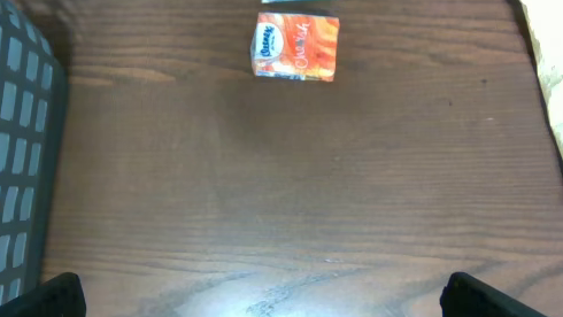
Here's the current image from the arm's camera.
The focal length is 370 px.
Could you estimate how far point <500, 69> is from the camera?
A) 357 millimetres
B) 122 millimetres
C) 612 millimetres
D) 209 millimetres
A) 357 millimetres
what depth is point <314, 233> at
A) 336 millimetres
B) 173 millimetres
A) 336 millimetres
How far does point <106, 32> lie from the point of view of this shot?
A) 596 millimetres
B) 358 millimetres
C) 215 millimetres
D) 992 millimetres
B) 358 millimetres
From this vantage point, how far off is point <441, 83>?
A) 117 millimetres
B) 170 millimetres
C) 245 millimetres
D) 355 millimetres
D) 355 millimetres
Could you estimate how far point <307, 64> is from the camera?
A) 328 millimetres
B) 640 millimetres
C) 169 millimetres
A) 328 millimetres
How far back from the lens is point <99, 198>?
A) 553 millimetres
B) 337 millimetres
B) 337 millimetres
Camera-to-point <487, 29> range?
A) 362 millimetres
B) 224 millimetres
A) 362 millimetres
